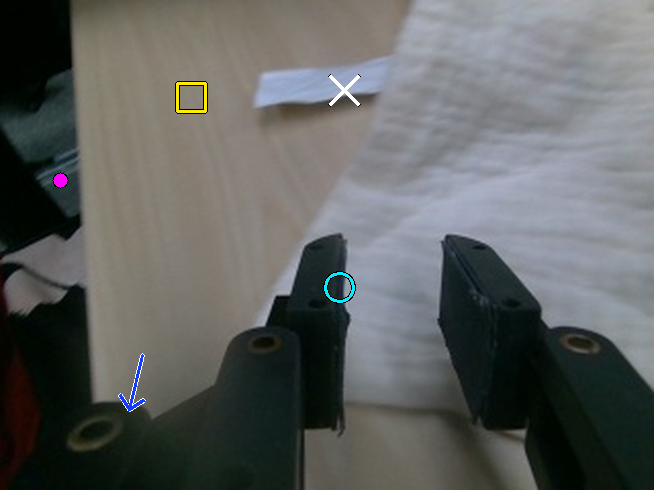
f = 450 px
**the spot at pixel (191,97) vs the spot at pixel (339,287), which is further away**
spot at pixel (191,97)

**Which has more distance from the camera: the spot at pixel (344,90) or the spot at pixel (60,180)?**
spot at pixel (60,180)

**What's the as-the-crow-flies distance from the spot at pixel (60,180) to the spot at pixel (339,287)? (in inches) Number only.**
57.9

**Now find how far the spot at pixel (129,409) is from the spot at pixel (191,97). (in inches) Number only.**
7.1

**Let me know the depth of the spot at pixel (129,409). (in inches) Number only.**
2.5

